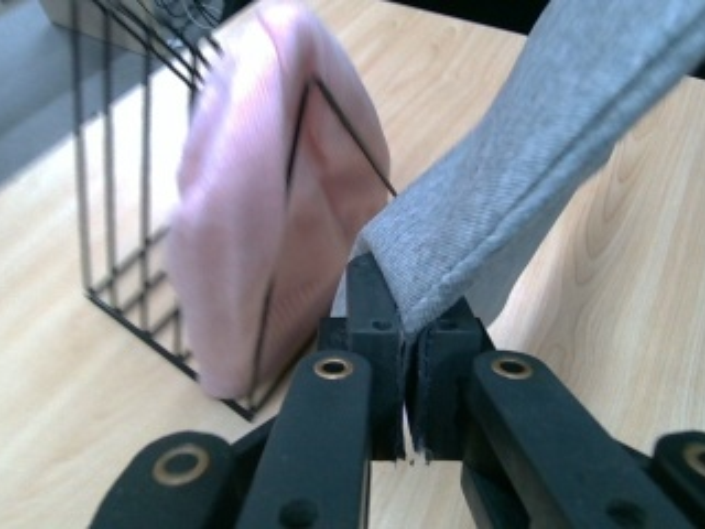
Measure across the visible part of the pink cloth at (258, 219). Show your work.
Real span ≈ 17.3 cm
Edge pixels: (194, 357), (341, 46)
Span in pixels = √((341 - 194)² + (357 - 46)²) = 344 px
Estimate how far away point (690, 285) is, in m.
0.33
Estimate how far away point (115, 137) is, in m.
0.45
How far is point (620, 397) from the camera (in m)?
0.28
